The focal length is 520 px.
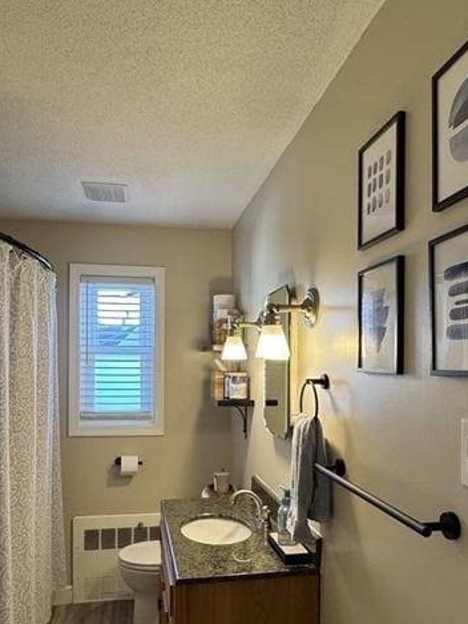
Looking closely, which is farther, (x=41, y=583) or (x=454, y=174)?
(x=41, y=583)

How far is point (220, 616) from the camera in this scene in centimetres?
161

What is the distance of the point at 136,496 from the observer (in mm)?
3370

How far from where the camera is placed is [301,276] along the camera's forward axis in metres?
2.03

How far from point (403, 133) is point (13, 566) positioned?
2.36m

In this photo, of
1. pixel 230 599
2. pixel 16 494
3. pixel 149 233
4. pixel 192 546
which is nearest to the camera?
pixel 230 599

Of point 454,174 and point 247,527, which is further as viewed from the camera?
point 247,527

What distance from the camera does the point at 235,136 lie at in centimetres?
225

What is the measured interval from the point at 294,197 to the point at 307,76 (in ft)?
1.60

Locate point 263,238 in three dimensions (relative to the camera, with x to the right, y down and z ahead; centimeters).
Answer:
(15, -36, 268)

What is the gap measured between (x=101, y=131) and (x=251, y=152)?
0.66 metres

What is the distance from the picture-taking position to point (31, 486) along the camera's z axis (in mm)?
2500

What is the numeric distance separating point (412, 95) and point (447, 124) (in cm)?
20

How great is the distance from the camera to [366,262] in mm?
1453

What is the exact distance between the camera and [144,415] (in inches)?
138

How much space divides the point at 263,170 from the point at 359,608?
1.97 m

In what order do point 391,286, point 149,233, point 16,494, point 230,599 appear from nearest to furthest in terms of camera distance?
point 391,286 → point 230,599 → point 16,494 → point 149,233

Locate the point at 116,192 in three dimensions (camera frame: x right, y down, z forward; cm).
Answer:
(-65, -65, 292)

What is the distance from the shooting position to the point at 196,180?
275 centimetres

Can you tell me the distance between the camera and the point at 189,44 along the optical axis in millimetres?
1631

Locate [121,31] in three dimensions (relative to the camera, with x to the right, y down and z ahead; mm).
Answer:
(-322, -794, 1571)

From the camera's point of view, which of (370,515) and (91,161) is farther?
(91,161)

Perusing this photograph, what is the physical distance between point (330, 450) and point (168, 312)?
6.98ft
